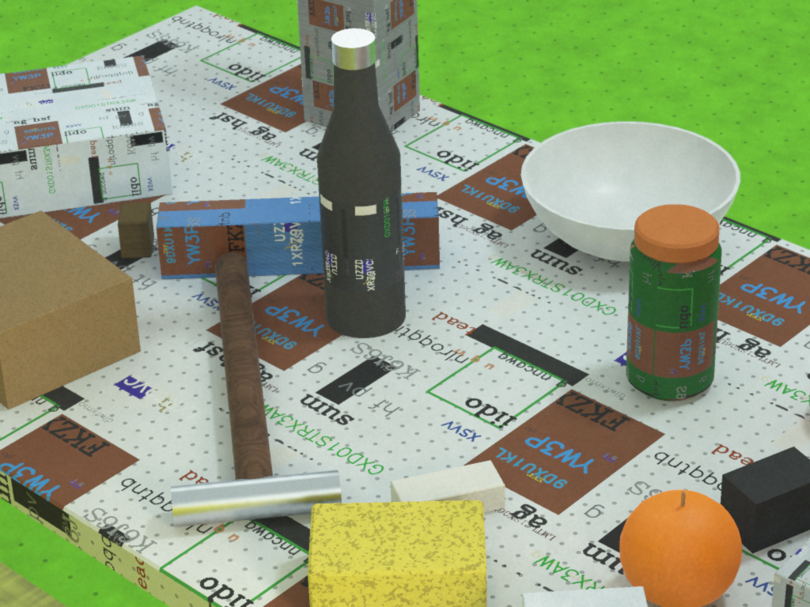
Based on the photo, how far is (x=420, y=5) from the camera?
4.025 m

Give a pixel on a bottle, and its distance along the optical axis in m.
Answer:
[360, 199], 1.525 m

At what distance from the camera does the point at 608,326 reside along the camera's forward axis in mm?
1594

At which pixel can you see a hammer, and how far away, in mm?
[247, 428], 1457 mm

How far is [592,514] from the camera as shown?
55.47 inches

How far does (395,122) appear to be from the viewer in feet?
6.082

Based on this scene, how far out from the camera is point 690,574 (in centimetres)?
128.8

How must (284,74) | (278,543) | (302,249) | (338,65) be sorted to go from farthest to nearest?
(284,74) → (302,249) → (338,65) → (278,543)

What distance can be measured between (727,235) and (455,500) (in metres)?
0.441

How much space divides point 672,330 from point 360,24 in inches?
18.06

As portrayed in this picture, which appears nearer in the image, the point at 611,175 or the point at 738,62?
the point at 611,175

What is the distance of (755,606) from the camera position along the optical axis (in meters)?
1.329

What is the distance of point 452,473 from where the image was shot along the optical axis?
1.417 m

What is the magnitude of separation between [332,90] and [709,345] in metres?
0.490

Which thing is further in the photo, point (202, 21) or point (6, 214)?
point (202, 21)

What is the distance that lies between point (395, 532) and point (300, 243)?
37.4cm

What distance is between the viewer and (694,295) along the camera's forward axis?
1.459 meters

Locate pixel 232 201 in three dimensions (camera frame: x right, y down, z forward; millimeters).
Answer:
(-134, -79, 1668)

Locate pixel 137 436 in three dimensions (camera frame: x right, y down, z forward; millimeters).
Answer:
(-186, 93, 1496)
